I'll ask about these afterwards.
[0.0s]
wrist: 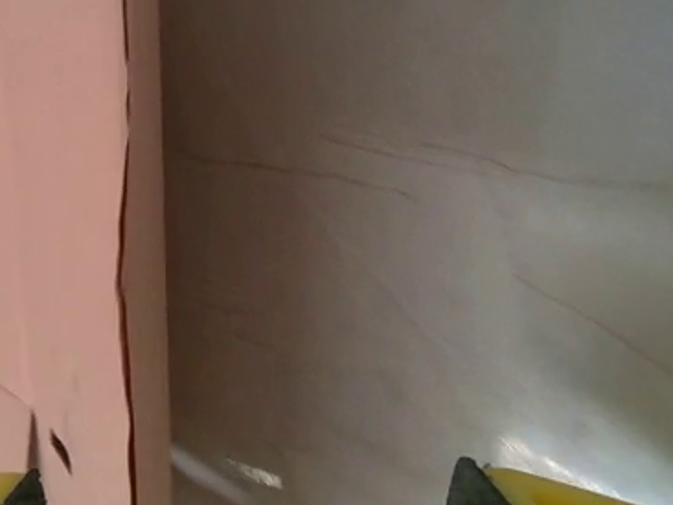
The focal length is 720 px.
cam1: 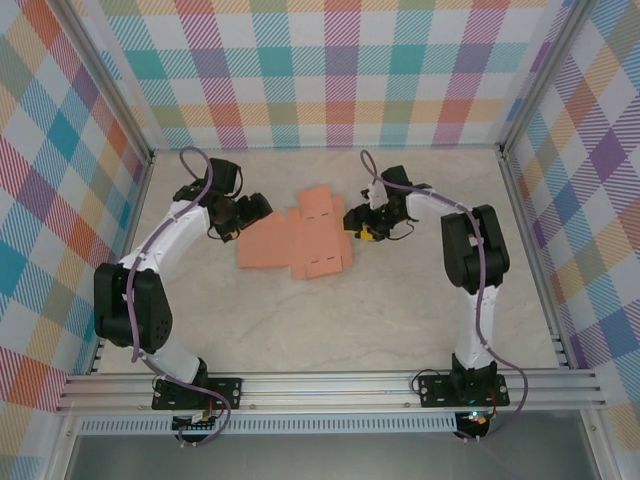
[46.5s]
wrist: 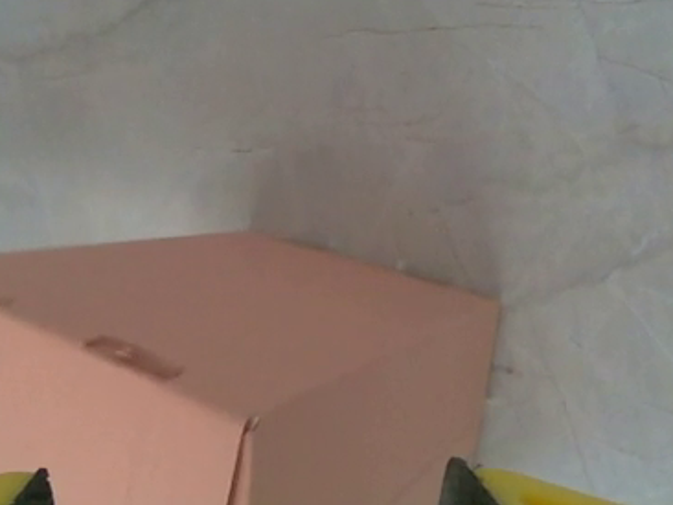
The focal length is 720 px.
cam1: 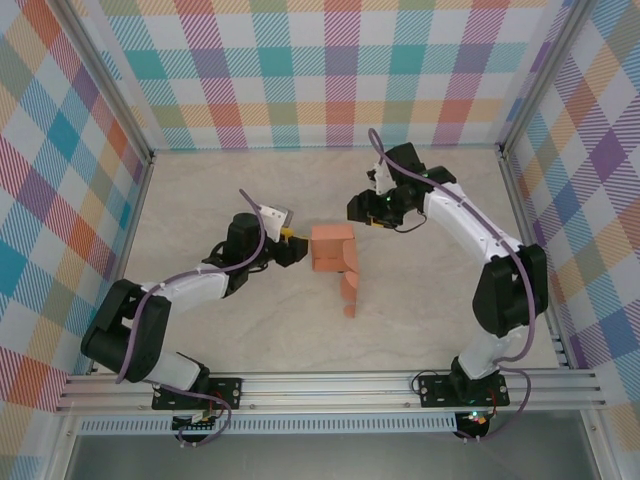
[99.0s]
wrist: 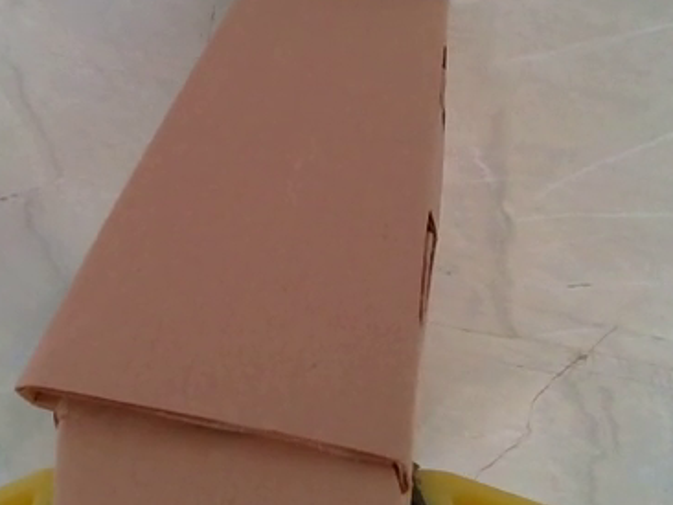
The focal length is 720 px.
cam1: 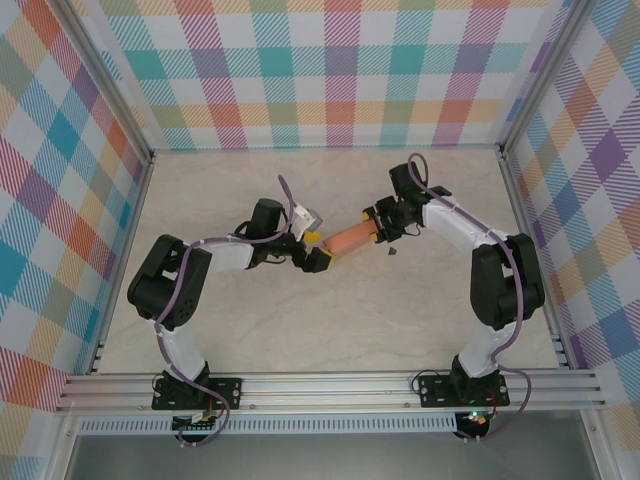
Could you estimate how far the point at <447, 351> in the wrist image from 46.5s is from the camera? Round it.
20 cm
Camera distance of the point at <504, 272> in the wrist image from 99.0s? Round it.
18 cm
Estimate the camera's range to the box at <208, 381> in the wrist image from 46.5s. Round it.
13 cm
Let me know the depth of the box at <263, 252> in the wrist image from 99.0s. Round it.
8 cm
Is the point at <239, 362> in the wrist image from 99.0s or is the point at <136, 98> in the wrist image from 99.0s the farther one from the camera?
the point at <136, 98> in the wrist image from 99.0s
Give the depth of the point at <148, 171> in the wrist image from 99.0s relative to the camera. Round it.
9 cm
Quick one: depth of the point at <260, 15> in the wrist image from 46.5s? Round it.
27 cm
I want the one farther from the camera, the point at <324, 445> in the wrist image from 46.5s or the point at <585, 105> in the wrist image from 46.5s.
the point at <585, 105> in the wrist image from 46.5s
